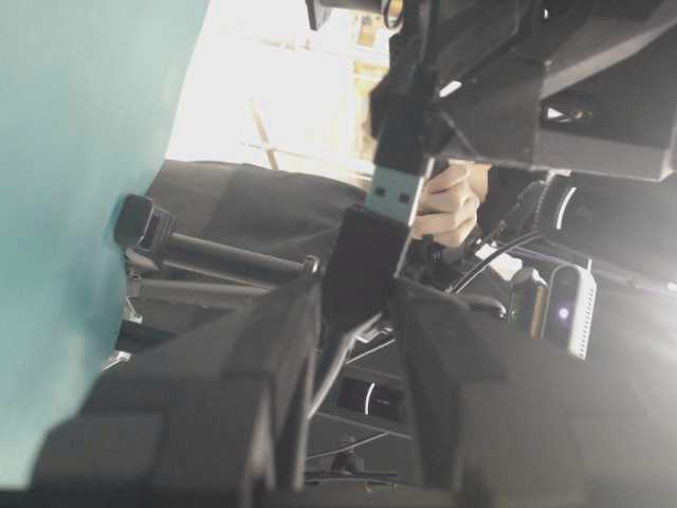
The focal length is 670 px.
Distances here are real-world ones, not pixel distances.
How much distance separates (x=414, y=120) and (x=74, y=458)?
10.1 cm

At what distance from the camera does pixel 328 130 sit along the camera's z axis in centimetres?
366.6

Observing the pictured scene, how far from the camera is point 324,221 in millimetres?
875

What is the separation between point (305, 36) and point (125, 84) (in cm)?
206.8

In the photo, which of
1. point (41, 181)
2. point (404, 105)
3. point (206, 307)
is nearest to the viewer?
point (404, 105)

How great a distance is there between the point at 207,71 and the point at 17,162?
6.746 ft

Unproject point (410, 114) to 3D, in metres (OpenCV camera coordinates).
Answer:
(0.018, -0.029, 0.146)

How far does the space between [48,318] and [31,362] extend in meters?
0.03

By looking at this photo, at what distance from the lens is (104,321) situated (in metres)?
0.44

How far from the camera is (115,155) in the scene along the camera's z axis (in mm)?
407

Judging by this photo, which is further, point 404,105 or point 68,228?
point 68,228

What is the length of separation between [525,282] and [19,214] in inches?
12.03

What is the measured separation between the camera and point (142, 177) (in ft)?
1.47

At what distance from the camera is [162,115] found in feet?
1.49

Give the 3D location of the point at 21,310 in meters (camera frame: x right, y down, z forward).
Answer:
(-0.161, 0.032, 0.353)

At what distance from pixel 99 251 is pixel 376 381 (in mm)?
190

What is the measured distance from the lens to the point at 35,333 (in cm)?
37.0

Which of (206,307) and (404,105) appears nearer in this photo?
(404,105)

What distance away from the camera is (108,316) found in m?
0.44

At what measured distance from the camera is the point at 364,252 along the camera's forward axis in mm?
161

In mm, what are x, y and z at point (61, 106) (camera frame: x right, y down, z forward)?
(-135, -73, 342)

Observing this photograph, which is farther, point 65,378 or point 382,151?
point 65,378

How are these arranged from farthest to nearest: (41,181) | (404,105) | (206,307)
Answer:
(206,307) > (41,181) > (404,105)
